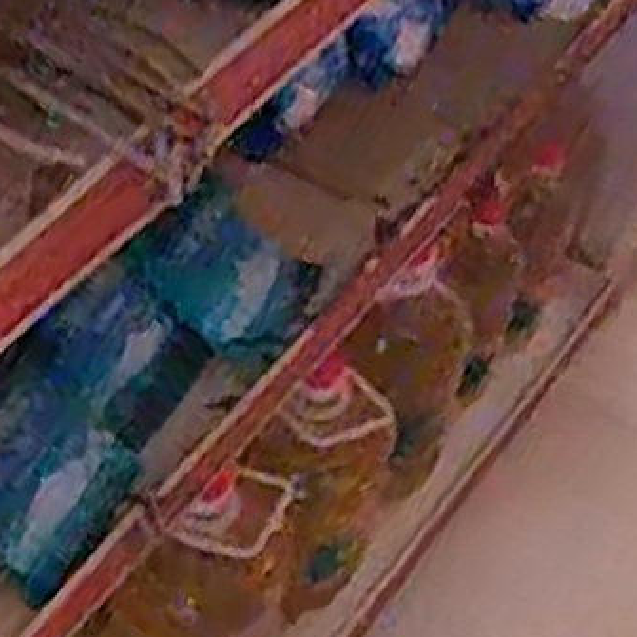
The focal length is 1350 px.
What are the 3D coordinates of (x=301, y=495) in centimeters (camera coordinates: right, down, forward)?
(-1.5, 16.2, 123.5)

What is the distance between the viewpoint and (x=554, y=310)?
158.4 centimetres

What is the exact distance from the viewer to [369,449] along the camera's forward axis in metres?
1.25

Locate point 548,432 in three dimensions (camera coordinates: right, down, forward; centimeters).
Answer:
(27.0, 13.5, 161.9)

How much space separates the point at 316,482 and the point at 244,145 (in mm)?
326

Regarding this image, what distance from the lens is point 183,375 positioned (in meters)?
0.92

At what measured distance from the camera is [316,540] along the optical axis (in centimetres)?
127.5

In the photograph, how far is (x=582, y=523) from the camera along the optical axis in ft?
5.28

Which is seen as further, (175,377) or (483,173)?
(483,173)

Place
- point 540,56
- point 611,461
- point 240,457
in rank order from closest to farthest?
point 240,457
point 540,56
point 611,461

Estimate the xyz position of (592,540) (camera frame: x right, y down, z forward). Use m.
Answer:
(0.321, 0.262, 1.610)

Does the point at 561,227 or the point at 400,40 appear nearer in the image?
the point at 400,40

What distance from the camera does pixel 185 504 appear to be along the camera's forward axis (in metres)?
1.14

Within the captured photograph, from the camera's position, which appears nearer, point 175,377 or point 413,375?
point 175,377

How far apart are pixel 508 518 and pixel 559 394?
18.7cm

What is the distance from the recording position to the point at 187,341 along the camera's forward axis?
0.92 meters

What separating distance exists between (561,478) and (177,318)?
82.5 cm

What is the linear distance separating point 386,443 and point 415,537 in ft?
0.44

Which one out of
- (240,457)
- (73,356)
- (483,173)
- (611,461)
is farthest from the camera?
(611,461)

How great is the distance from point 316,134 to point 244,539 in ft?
1.15

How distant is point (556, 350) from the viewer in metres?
1.63

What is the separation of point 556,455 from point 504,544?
0.15m

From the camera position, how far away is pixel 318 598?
1299 mm
